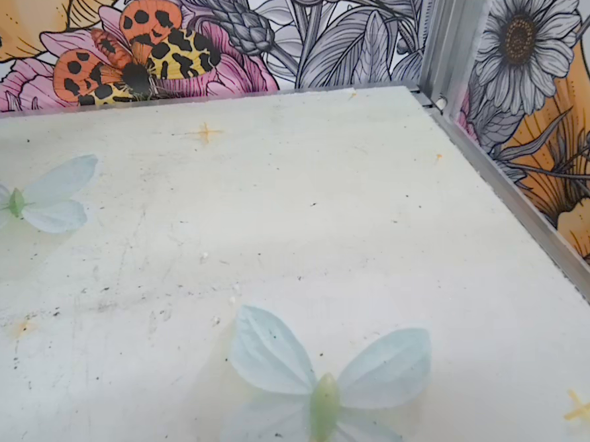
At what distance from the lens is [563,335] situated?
24.2 centimetres

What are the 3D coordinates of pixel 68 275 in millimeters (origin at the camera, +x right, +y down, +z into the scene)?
(-132, 30, 259)

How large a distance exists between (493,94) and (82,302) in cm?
39.4

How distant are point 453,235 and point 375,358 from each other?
110mm

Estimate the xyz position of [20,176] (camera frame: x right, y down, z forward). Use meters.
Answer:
(-0.199, -0.029, 0.323)

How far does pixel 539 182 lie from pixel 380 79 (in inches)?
7.69

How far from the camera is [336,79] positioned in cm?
48.0

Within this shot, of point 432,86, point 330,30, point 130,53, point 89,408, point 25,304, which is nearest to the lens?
point 89,408

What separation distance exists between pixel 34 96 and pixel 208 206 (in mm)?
238

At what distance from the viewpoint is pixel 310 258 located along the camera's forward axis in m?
0.28

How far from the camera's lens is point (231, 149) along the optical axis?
35.8 centimetres

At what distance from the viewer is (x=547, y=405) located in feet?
0.70

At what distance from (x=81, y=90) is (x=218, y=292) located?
0.918 ft

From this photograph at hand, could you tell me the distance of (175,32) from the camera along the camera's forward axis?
1.353ft

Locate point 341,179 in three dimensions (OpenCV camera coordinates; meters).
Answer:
(0.035, -0.028, 0.335)

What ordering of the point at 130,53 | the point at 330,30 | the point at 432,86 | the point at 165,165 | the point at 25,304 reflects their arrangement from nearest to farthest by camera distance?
the point at 25,304 < the point at 165,165 < the point at 130,53 < the point at 330,30 < the point at 432,86

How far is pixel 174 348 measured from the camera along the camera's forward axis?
8.94 inches

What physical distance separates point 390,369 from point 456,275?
8.0 cm

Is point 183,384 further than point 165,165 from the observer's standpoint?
No

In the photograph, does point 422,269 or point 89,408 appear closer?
point 89,408

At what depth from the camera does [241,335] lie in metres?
0.23

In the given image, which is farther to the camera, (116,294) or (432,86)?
(432,86)

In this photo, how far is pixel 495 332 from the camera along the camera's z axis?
0.796ft
